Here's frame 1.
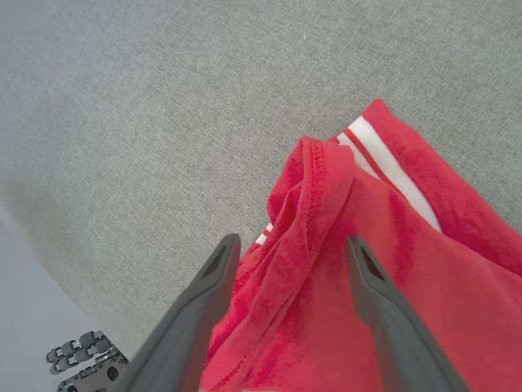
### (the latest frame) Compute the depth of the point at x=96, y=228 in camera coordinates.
234 mm

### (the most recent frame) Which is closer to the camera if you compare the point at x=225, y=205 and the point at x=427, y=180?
the point at x=427, y=180

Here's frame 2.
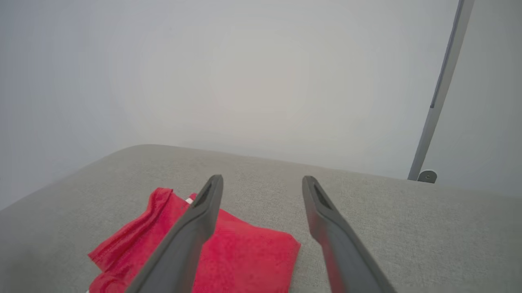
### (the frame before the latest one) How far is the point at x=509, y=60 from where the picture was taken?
144 mm

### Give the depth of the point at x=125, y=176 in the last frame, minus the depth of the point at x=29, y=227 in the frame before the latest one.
197 mm

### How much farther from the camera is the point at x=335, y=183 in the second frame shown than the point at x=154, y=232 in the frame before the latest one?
161 mm

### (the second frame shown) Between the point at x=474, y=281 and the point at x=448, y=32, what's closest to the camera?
the point at x=474, y=281

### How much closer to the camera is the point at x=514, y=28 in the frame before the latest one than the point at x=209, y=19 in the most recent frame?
389 mm

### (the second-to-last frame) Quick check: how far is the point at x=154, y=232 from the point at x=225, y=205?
63 mm

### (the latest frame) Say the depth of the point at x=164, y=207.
254 mm

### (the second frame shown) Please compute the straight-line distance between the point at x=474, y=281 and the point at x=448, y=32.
456 mm

